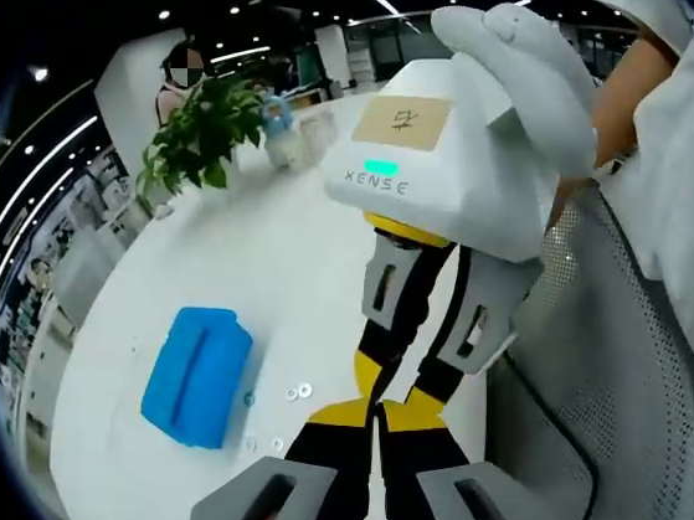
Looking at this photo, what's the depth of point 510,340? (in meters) 0.099
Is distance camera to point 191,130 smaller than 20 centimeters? No
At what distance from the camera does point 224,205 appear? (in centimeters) 66.0
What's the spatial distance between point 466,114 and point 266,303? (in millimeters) 349
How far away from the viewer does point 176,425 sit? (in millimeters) 241
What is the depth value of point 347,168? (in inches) 2.5
